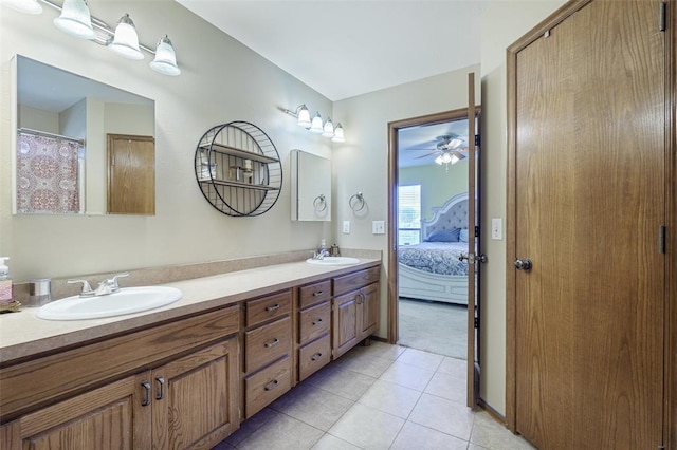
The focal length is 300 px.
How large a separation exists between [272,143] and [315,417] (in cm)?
202

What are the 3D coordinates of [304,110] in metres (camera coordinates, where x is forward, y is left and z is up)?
(2.61, 0.30, 1.01)

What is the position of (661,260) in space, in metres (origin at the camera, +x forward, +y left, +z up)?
(1.03, -1.13, -0.12)

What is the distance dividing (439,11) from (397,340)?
2718 millimetres

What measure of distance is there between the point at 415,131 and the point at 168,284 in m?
3.73

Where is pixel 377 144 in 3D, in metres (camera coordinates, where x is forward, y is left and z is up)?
(2.96, -0.39, 0.81)

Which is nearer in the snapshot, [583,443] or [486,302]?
[583,443]

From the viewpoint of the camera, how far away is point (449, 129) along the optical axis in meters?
4.24

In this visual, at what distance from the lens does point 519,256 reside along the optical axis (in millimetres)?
1586

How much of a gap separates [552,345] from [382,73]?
240 cm

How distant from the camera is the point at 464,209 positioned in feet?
19.2

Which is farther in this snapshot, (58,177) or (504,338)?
(504,338)

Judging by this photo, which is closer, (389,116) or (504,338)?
(504,338)

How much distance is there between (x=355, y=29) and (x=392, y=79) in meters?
0.80

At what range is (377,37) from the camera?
85.4 inches

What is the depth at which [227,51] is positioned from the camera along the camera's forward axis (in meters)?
2.12

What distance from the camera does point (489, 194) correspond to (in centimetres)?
184

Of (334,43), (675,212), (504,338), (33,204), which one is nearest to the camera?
(675,212)

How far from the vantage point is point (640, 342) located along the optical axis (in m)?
1.09

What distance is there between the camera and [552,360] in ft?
4.63

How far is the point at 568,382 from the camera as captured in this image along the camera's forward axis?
4.40ft

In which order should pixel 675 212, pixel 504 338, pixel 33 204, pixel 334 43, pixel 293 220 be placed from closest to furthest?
pixel 675 212 < pixel 33 204 < pixel 504 338 < pixel 334 43 < pixel 293 220

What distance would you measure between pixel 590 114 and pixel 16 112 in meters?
2.41
